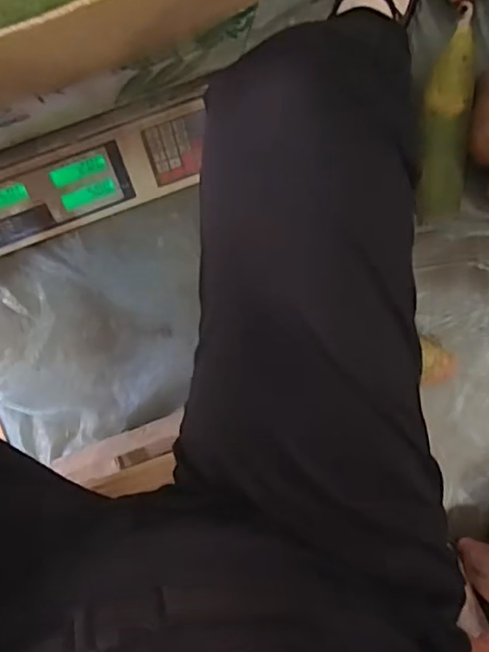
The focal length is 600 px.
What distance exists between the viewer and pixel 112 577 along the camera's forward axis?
12.64 inches

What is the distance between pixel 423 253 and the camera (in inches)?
28.40

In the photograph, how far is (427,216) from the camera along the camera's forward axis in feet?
2.274

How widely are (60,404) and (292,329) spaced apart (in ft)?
1.451

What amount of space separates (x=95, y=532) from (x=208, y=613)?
0.091 meters

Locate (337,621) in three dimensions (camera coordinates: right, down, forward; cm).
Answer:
(4.9, 15.6, 32.1)

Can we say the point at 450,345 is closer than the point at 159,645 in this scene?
No

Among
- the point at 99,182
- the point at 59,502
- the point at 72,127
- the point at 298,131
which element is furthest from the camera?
the point at 99,182

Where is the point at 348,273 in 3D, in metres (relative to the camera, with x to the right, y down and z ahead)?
(0.053, -0.027, 0.312)

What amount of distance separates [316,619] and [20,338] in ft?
1.573

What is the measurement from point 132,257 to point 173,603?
438 millimetres

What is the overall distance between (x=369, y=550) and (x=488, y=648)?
1.133 feet

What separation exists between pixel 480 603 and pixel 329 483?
1.677ft

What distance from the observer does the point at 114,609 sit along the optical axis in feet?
1.000

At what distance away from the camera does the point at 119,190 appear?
2.111 ft

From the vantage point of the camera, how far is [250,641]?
297 mm

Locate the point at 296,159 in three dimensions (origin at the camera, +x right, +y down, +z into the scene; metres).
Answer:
(0.025, -0.081, 0.293)

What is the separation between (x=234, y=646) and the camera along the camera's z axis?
29.4cm

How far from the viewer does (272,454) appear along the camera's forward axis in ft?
1.142

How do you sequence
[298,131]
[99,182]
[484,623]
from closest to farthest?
[298,131]
[99,182]
[484,623]

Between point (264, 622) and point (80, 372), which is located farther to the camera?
point (80, 372)

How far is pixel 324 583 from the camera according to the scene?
0.332 metres

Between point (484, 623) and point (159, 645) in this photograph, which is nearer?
point (159, 645)
